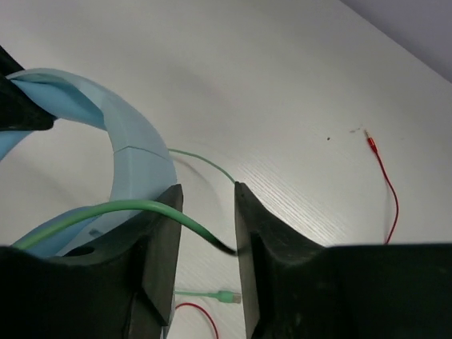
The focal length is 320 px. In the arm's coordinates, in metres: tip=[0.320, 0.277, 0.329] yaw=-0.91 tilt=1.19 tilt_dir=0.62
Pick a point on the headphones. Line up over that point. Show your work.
Headphones: at (66, 94)
Where the gripper would land: (194, 230)
Offset right in the image ≈ -0.076 m
Offset up in the image ≈ 0.053 m
Image right, in the arm's axes = (cos(yaw), sin(yaw)) = (cos(-0.91), sin(-0.91)) = (0.614, -0.790)
Image up, in the arm's axes = (-sin(yaw), cos(yaw)) = (0.790, 0.614)
Move = offset right · image right + offset up · image up = -0.076 · (0.614, -0.790) + 0.053 · (0.790, 0.614) = (-0.005, 0.093) m
Target = tip + move = (0.320, 0.277) + (-0.005, 0.093) = (0.315, 0.370) m
Distance to move = √((-0.005)² + 0.093²) = 0.093 m
Lined up to begin with (within 0.02 m)? 0.093 ≥ 0.02, so no
